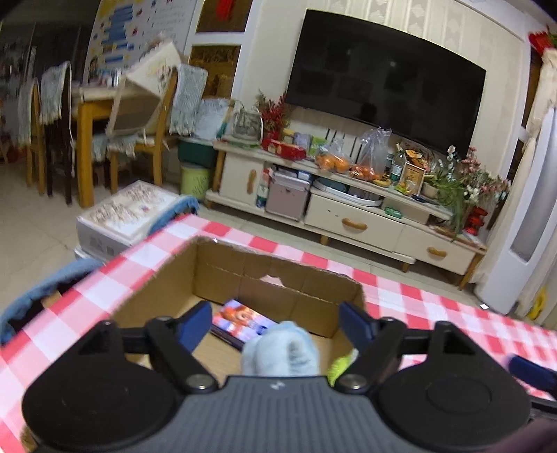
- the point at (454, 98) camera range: 4 feet.
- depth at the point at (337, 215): 4 feet.
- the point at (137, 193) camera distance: 2 feet.
